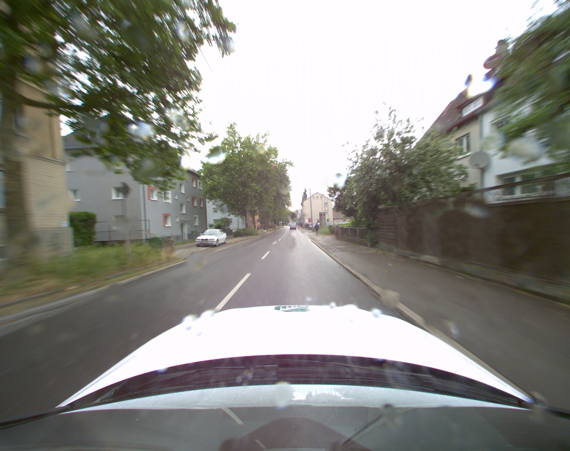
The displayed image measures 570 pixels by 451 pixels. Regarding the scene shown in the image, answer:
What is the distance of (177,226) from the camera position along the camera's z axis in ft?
88.0

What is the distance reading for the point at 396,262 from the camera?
7.18m

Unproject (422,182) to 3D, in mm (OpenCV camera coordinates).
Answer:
(6246, -1953, 10004)

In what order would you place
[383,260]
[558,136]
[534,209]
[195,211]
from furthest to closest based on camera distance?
[195,211]
[383,260]
[558,136]
[534,209]

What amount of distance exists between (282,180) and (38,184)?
987 inches

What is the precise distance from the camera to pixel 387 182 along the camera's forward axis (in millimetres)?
9770

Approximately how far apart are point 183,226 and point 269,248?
20096 millimetres

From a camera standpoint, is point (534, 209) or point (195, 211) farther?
point (195, 211)

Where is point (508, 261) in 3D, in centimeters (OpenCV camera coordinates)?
(440, 73, 429)

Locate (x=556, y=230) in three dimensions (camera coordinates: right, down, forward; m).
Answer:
(4.38, 0.09, 3.49)

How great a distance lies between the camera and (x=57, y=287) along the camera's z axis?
485 centimetres

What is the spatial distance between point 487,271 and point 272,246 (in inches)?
476

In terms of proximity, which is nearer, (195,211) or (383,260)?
(383,260)

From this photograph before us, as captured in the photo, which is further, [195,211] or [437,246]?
[195,211]

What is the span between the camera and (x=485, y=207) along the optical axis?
4.73 meters

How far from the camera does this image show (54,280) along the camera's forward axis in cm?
502

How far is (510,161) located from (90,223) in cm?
2868

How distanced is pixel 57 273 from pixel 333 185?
14.0 metres

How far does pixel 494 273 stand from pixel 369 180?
22.0ft

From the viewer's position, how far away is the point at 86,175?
20.6m

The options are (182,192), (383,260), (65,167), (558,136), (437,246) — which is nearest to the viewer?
(558,136)

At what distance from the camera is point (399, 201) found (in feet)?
35.1

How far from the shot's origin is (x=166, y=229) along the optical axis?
24.5 meters
